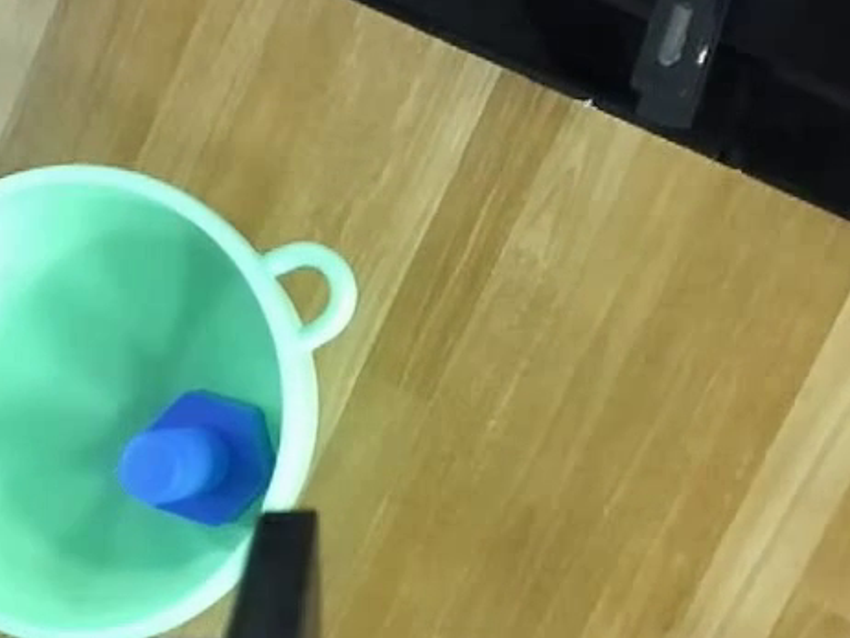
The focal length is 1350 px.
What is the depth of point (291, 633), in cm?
12.8
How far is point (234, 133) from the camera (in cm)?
48.7
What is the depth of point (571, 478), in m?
0.466
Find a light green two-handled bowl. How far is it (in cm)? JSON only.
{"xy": [85, 302], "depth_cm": 48.9}
